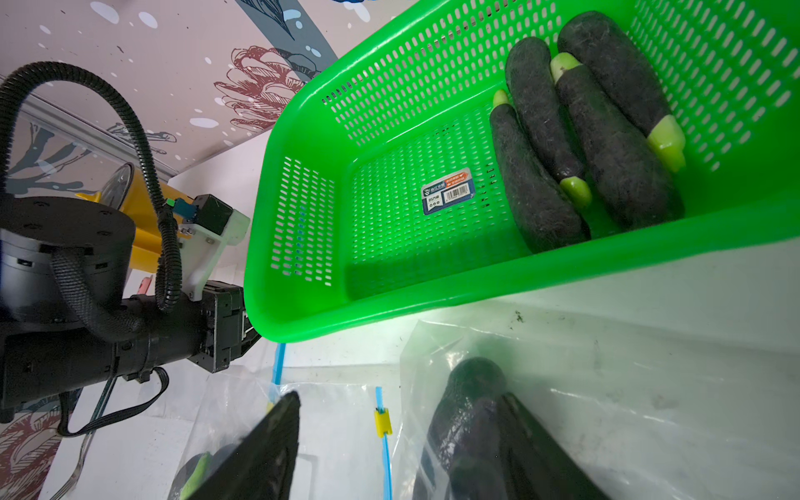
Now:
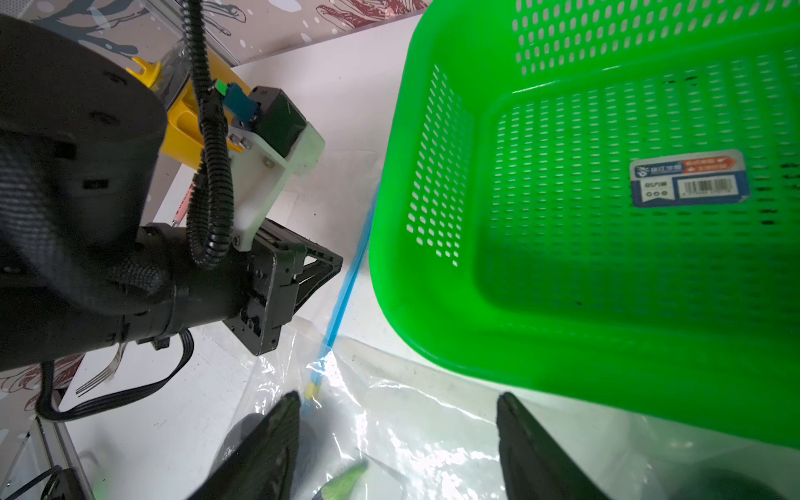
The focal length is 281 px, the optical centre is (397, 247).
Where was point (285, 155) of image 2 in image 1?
moved
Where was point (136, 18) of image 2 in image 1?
[79, 159]
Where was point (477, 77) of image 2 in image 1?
[328, 154]
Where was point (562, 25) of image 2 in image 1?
[366, 113]
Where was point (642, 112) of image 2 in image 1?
[425, 155]
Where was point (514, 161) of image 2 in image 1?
[363, 204]
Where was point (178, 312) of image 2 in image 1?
moved
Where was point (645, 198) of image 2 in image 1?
[429, 208]
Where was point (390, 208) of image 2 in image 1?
[258, 256]
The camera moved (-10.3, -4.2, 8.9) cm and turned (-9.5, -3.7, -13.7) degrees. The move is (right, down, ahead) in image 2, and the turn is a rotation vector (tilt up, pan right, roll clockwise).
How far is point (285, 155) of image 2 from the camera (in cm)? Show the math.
In image 1: it moved, so can't triangulate
Estimated depth ≈ 17.5 cm
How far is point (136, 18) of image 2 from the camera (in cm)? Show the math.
In image 1: (79, 159)
Lens distortion: small, but non-square pixels can throw off triangulation
Estimated depth ≈ 54.7 cm
